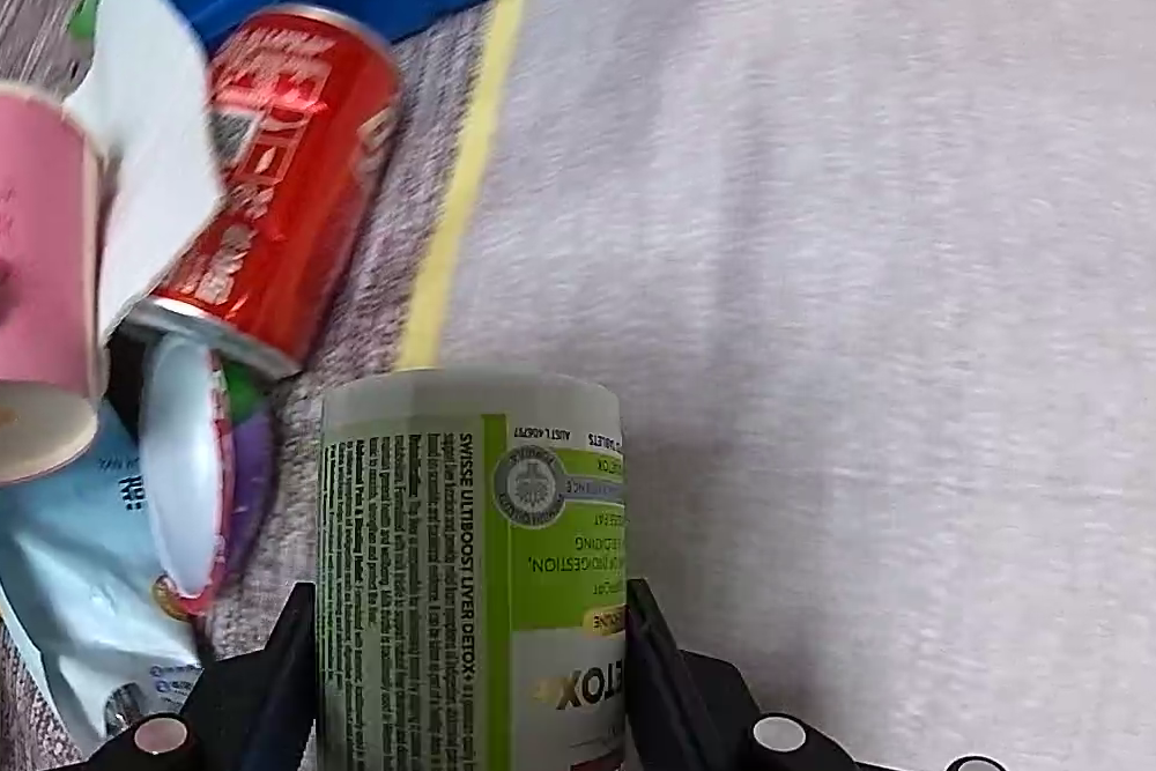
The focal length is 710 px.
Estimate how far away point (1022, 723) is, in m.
0.106
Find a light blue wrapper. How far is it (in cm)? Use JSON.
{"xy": [79, 570], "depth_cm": 16.4}
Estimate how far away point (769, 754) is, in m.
0.072
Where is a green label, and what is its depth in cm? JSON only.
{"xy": [472, 639], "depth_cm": 8.9}
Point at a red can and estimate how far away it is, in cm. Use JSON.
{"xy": [275, 177], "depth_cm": 15.6}
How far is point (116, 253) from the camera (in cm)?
15.1
